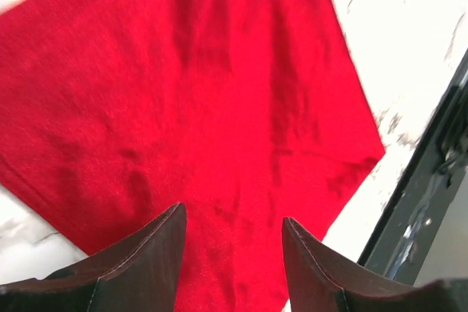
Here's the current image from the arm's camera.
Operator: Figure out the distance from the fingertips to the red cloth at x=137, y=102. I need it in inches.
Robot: My estimate: 3.4 inches.
